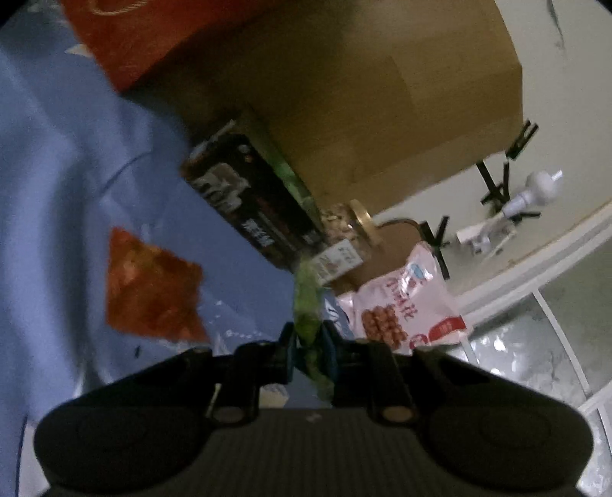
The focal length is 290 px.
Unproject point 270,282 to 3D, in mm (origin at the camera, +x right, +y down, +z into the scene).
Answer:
(-52, 25, 348)

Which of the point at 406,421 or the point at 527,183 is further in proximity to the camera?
the point at 527,183

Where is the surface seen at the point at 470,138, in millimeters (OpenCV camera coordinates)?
(280, -221, 415)

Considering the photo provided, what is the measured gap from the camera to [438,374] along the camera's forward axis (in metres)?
0.075

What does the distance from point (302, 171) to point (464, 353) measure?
66.4 cm

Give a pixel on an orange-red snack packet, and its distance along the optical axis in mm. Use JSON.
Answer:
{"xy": [149, 294], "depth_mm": 162}

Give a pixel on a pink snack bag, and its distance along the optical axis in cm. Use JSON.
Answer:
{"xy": [406, 306], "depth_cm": 53.6}

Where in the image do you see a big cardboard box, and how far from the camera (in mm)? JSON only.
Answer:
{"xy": [363, 96], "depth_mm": 358}

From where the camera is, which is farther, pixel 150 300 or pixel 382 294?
pixel 382 294

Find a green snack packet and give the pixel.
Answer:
[306, 302]

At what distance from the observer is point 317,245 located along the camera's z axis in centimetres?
38.3

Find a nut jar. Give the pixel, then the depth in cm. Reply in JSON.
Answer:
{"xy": [344, 237], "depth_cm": 42.5}

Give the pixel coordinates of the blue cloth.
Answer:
[57,184]

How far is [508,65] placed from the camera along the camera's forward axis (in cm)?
30.6

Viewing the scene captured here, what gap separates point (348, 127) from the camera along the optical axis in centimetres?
39.3

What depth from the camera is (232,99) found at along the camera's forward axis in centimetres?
34.0

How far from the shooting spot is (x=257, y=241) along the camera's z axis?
1.156 ft

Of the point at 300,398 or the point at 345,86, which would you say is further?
the point at 345,86

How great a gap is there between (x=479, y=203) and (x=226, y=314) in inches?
21.62

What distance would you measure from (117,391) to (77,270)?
102 millimetres

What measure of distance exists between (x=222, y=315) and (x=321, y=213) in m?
0.292

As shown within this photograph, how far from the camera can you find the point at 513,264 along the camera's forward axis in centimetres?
69.3

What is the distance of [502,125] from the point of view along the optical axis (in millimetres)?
395
